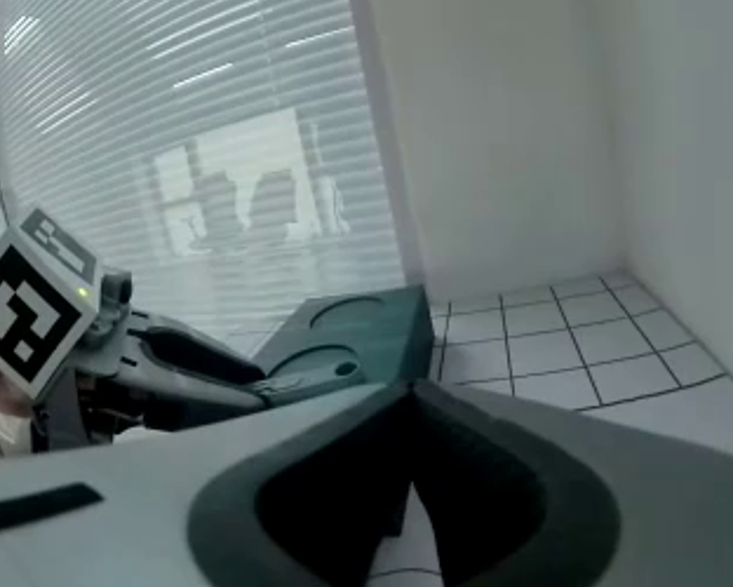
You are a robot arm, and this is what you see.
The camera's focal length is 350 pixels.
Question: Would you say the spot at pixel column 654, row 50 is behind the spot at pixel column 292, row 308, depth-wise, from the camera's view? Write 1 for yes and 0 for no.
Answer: 0

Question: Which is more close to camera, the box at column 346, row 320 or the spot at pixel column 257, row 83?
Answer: The box at column 346, row 320.

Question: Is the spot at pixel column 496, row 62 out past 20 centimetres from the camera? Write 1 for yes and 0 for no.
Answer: 1

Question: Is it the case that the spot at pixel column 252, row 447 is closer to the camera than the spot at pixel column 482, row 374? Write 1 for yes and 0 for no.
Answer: 1

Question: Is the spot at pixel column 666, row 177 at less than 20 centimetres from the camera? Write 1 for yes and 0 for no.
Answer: 0

